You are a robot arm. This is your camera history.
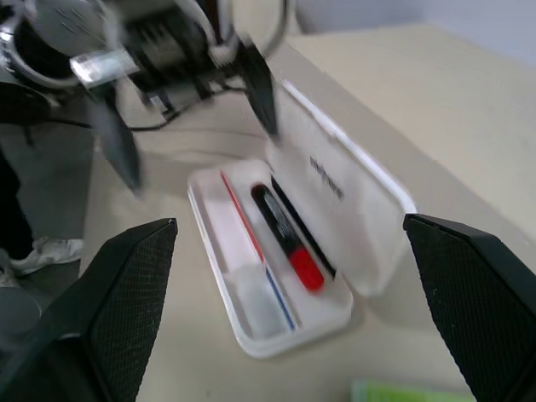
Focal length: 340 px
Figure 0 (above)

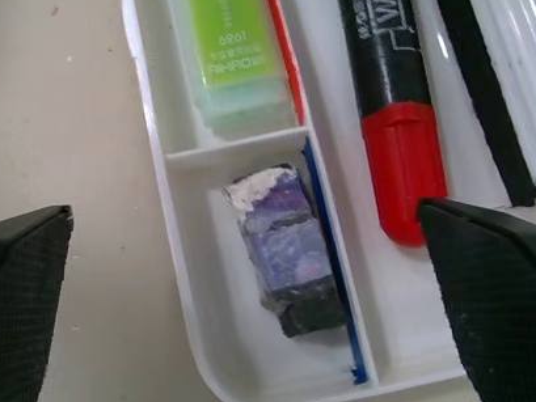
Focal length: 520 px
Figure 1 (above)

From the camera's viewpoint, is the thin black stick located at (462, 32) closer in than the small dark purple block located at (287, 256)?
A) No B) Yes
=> A
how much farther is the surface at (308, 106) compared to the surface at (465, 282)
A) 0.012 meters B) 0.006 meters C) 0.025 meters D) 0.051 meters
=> D
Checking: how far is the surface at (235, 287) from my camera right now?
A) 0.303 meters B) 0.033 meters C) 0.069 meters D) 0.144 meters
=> D
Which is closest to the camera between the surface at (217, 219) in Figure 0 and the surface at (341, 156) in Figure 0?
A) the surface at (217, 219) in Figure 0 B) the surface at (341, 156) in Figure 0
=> B
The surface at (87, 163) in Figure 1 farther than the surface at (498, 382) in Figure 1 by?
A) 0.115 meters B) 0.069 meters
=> B
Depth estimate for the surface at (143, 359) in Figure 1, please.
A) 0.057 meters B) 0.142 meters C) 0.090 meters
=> B
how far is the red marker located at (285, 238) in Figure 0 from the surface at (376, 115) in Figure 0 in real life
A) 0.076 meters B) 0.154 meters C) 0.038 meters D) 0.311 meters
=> D
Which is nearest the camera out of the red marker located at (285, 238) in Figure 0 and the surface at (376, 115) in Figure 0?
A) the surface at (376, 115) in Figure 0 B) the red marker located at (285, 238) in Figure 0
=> B
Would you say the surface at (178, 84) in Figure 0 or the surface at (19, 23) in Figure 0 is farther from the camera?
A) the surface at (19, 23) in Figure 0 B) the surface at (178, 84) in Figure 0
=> A
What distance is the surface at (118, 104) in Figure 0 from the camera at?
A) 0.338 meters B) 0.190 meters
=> B
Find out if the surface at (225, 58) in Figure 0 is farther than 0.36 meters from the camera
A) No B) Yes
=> A
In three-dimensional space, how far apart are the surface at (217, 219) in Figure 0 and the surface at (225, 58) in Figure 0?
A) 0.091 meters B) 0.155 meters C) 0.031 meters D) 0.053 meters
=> B
